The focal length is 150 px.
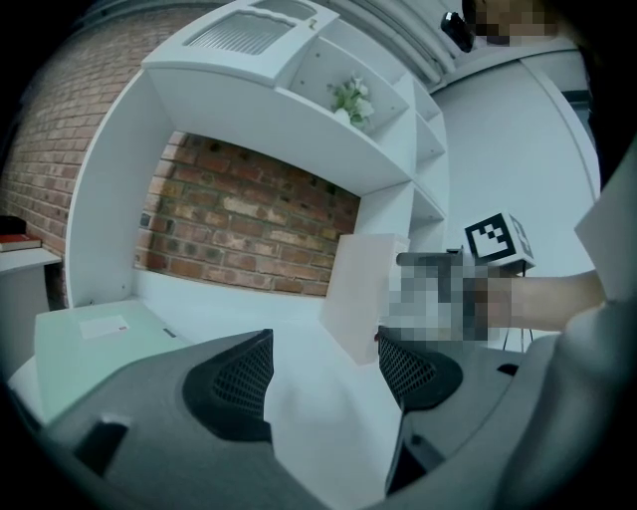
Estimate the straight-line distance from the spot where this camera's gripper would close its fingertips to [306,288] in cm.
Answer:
48.1

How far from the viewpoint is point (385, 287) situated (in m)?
0.31

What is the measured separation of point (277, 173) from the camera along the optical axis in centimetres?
48.3

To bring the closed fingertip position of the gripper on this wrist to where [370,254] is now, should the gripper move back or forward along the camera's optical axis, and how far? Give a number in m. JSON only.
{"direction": "forward", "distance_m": 0.262}

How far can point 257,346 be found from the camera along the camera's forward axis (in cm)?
7.1

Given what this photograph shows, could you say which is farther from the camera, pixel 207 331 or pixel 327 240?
pixel 327 240

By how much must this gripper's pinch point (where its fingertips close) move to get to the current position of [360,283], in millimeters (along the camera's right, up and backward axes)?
(91, -21, -270)

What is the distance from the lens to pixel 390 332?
8.3 cm

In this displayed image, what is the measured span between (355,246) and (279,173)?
1.208 feet

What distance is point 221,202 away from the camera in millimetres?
416

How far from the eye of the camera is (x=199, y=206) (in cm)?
38.6

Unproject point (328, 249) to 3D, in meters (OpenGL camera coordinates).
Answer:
(0.025, 0.021, -0.608)

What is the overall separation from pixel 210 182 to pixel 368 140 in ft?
1.56

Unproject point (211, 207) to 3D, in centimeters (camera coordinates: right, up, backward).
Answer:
(-35.4, 15.0, -40.4)

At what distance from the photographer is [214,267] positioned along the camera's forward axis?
42.6 centimetres

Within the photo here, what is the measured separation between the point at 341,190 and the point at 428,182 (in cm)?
40.7

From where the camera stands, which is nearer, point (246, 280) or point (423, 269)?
point (423, 269)

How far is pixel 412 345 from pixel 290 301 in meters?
0.46

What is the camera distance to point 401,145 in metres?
0.40

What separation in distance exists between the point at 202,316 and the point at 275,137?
0.53 meters

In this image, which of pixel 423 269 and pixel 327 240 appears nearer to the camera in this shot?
pixel 423 269

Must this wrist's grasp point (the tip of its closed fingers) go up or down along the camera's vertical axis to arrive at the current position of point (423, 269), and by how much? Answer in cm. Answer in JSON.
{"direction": "up", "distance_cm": 3.1}

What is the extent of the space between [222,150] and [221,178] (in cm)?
10.2

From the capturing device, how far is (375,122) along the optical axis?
473mm

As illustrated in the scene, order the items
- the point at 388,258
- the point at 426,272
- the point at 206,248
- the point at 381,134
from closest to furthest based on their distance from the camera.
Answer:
1. the point at 426,272
2. the point at 388,258
3. the point at 206,248
4. the point at 381,134

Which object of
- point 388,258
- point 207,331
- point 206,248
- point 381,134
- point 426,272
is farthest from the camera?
point 381,134

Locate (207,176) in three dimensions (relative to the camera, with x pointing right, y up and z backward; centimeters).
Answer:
(-37.1, 25.1, -38.3)
